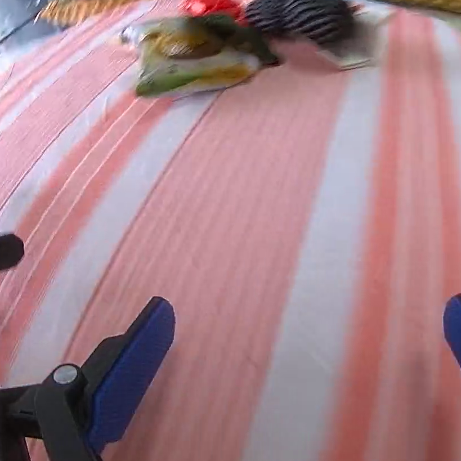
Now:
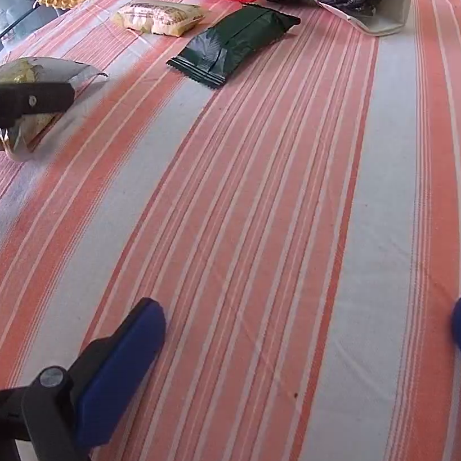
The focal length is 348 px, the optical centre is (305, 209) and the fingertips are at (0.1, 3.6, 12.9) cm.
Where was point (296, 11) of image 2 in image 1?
[275, 44]
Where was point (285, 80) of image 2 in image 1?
[262, 106]
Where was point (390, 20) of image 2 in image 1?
[359, 54]
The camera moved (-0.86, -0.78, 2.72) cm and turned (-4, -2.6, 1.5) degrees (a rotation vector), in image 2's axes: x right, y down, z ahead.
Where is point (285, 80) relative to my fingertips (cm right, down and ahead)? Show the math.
Match in image 1: (262, 106)
Lens distortion: small
With the camera's turn undone = (262, 106) rotated by (4, 2.6, -1.5) degrees = (274, 81)
Disparity in x = 274 - 285 = -11 px
Pixels from centre = 274 - 305 = -31 px
Depth = (focal length * move right - pixels from centre * move ahead) / disparity = (348 * (-0.86) - (-31) * 2.72) / (-11) = (-299.28 - (-84.32)) / (-11) = -214.96 / (-11) = 19.5 cm
Right of the camera ~ -1.2 cm
Down from the camera ~ -7.6 cm
Offset = (right, down, depth) - fingertips = (-1.2, -7.6, 19.5) - (0.1, 3.6, 12.9) = (-1.3, -11.2, 6.6) cm
Would the fingertips close on that exact spot? no
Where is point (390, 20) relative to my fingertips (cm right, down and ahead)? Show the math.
Match in image 1: (359, 54)
Lens distortion: too large to triangulate
Estimated depth ~ 22.2 cm
Right of the camera ~ 6.2 cm
Down from the camera ~ -13.9 cm
Offset = (right, down, depth) - fingertips = (6.2, -13.9, 22.2) - (0.1, 3.6, 12.9) = (6.1, -17.5, 9.3) cm
Would the fingertips close on that exact spot? no
